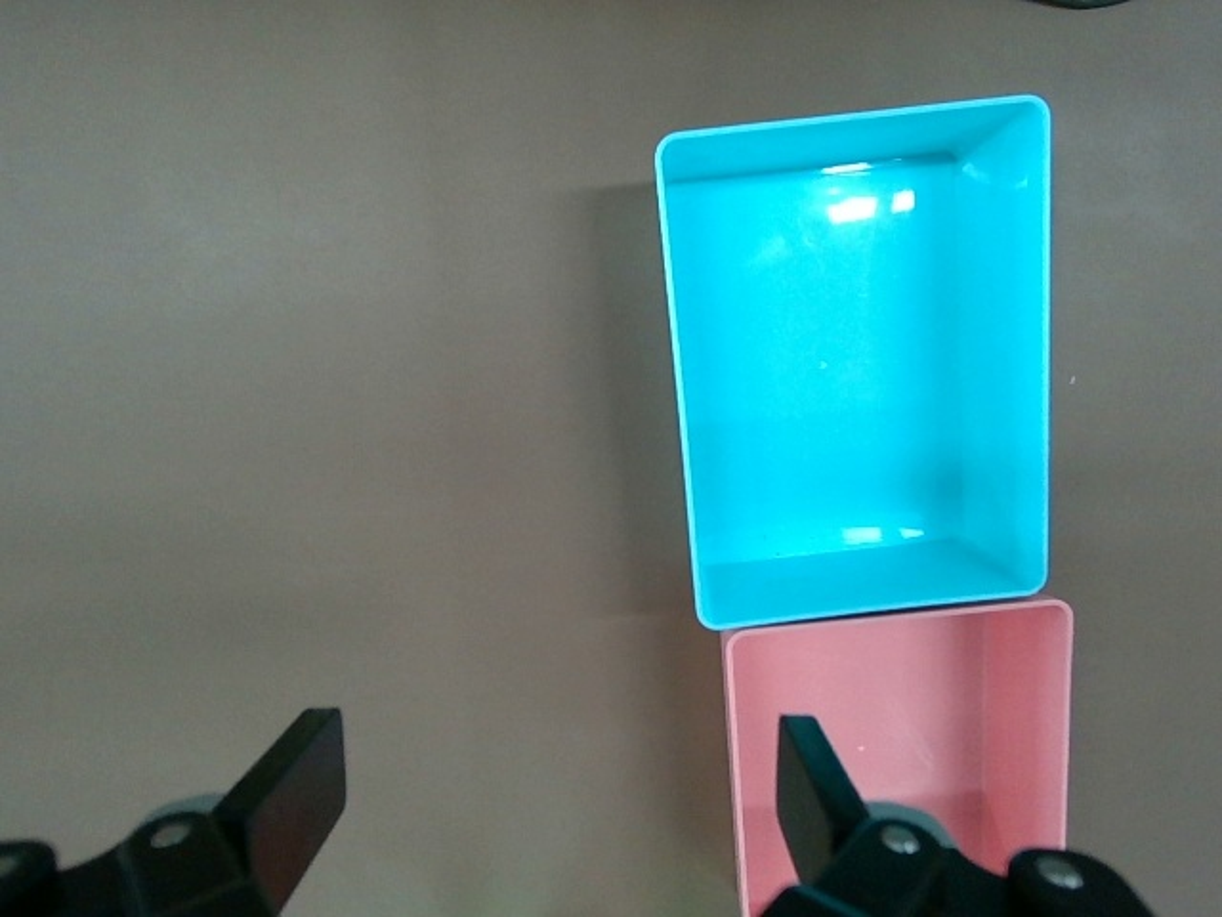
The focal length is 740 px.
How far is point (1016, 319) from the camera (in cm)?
49.4
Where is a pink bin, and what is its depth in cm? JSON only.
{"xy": [940, 705], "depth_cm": 62.3}
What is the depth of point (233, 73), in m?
0.527
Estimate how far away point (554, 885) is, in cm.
65.1
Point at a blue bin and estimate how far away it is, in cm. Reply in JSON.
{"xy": [860, 256], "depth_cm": 55.6}
